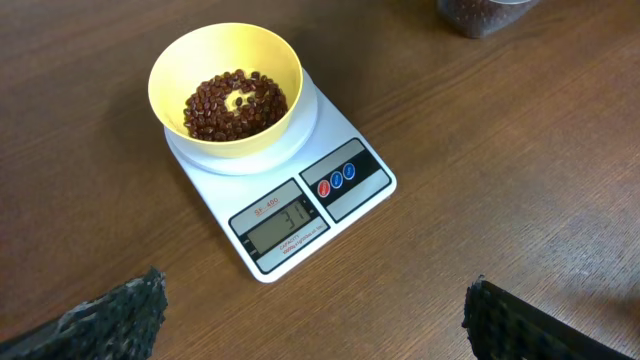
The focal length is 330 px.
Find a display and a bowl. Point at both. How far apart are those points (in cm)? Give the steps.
Display: pixel (290, 219), depth ~ 28.0 cm
Bowl: pixel (221, 48), depth ~ 29.0 cm
Difference in the image plane ~ 16.5 cm
Depth difference = 29.0 - 28.0 = 1.0 cm
Total distance = sqrt(difference in the image plane**2 + depth difference**2) = sqrt(16.5**2 + 1.0**2) = 16.5 cm
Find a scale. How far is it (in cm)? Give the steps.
Pixel: (287, 194)
Edges: (211, 211), (344, 118)
Span in the image = sqrt((344 - 211)**2 + (211 - 118)**2) = 162 px
Physical span ~ 15.1 cm
Depth = focal length * physical span / span in the image = 330 * 15.1 / 162 = 30.8 cm
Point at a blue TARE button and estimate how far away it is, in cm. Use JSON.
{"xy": [350, 169], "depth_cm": 30.0}
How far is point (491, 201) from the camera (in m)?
0.315
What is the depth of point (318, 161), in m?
0.299
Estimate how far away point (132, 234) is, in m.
0.285
